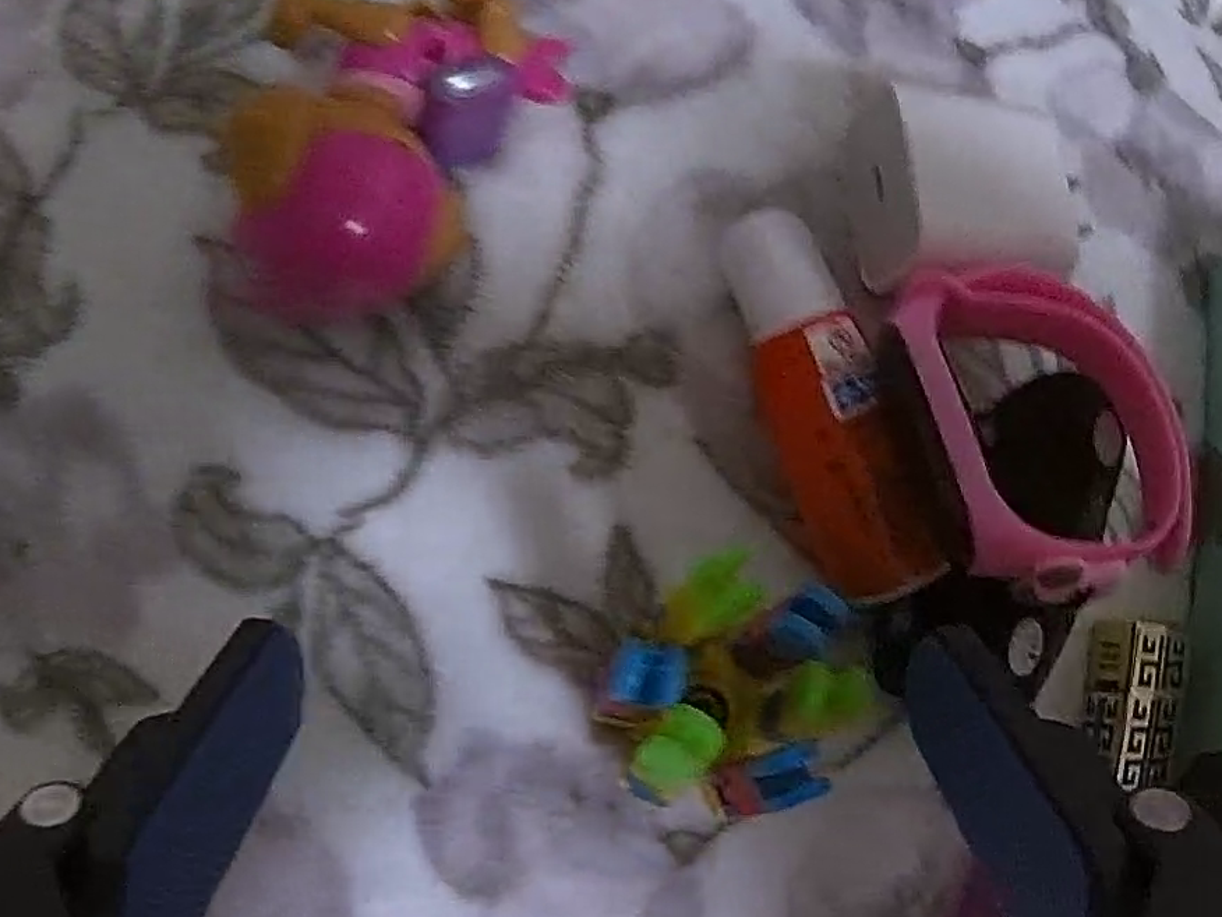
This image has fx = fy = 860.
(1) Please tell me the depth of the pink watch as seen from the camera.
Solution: 139 millimeters
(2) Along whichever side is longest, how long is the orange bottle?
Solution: 75 millimeters
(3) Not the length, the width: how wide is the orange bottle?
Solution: 22 millimeters
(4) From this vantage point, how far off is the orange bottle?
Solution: 148 millimeters
